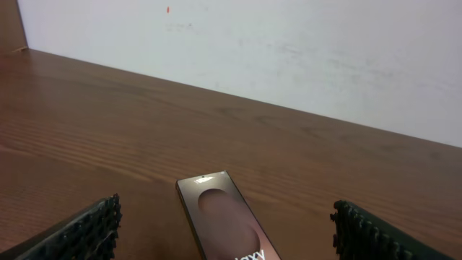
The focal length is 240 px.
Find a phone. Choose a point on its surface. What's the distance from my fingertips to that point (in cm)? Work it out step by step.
Where the fingertips would meet: at (230, 213), depth ≈ 9.5 cm
Phone: at (229, 235), depth ≈ 26.4 cm
Ahead = object depth - fingertip depth = 26.4 - 9.5 = 16.9 cm
Right of the fingertips ≈ -0.3 cm
Down from the fingertips ≈ 8.5 cm
Straight-line distance = sqrt(ahead^2 + right^2 + down^2) = sqrt(16.9^2 + (-0.3)^2 + 8.5^2) = 18.9 cm
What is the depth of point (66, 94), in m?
0.447
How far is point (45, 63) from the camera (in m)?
0.534
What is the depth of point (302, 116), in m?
0.597
